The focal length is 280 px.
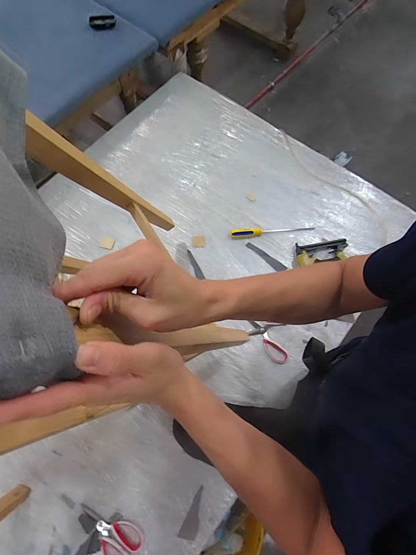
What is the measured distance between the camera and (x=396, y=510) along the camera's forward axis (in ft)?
0.655

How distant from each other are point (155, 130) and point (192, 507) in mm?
1320

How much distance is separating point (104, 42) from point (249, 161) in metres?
0.850

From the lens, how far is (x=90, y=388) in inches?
8.19

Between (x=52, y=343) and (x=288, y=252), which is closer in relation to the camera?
(x=52, y=343)

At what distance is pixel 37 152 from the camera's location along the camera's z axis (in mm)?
451

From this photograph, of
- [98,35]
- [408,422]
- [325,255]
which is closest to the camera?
[408,422]

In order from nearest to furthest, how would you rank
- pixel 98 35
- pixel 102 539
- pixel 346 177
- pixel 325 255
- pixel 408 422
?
pixel 408 422 → pixel 102 539 → pixel 325 255 → pixel 346 177 → pixel 98 35

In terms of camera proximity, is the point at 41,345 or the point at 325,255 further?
the point at 325,255

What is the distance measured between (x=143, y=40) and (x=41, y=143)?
1.122 m

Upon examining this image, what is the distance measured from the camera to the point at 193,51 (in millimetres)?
1508

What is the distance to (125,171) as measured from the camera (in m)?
1.118

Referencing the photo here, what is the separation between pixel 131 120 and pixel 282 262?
89.5 cm

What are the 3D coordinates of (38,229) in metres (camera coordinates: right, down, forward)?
(-0.132, -0.037, 0.221)

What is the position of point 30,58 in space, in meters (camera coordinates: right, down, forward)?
(-0.852, -1.049, 1.391)

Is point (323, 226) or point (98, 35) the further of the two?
point (98, 35)

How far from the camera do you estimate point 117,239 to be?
1.023 metres

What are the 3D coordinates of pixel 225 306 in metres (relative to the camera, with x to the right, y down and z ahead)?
(0.018, 0.029, 0.284)

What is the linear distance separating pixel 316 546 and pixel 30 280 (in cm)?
37.7

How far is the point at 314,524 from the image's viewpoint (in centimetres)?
30.0

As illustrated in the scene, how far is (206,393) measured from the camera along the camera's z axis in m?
0.288

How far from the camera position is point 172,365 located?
0.253 m

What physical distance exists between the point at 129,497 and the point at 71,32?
1765 millimetres
